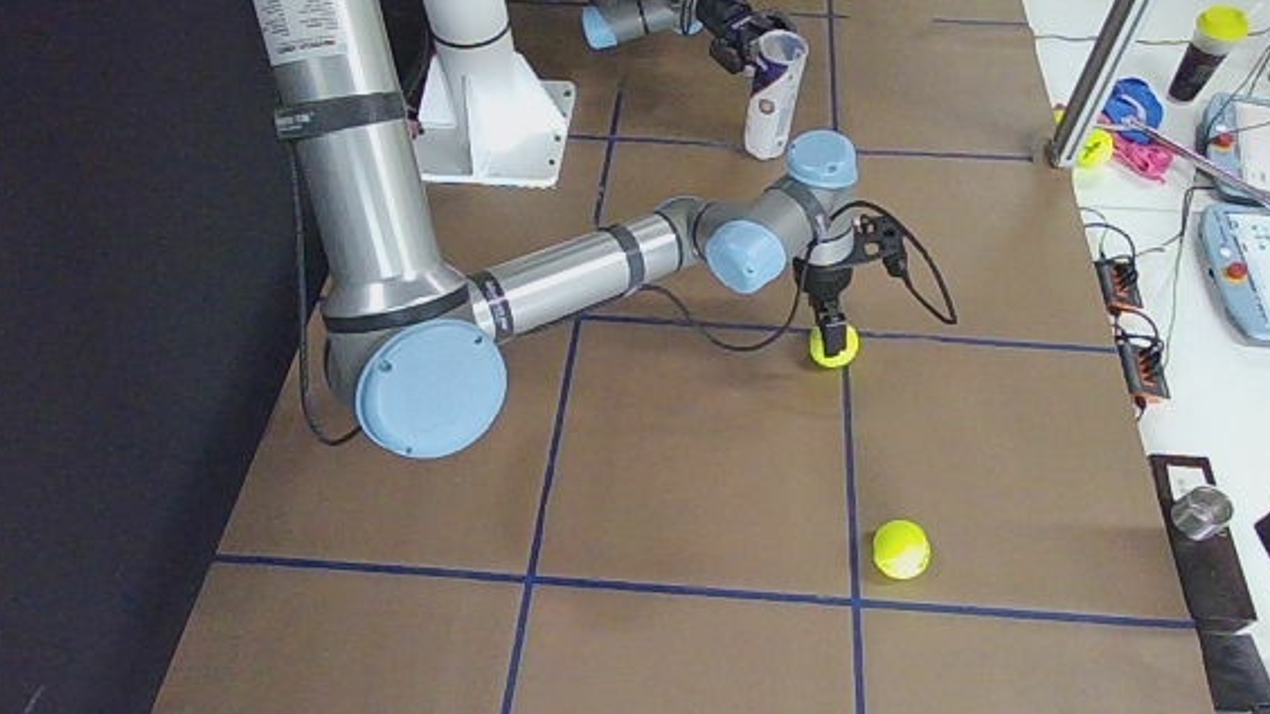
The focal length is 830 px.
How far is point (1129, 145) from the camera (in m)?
1.603
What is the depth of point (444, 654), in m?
0.975
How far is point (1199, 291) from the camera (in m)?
1.422
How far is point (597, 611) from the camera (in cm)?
100.4
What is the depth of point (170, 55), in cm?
98.8
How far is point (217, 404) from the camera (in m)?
1.187
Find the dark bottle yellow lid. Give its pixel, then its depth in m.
(1217, 28), 1.561 m
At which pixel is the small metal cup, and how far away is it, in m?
(1199, 512), 1.083 m
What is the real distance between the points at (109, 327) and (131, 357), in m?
0.059
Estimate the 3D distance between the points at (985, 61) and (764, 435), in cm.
95.9
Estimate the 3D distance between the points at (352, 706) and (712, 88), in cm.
116.8
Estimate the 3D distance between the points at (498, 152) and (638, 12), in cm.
34.7
